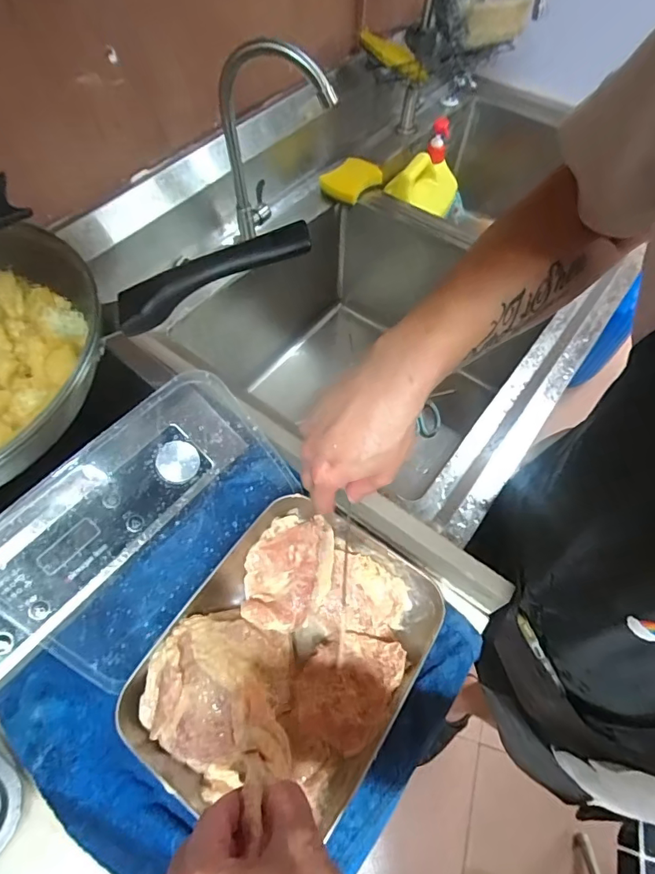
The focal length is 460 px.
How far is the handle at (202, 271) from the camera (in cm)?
39.4
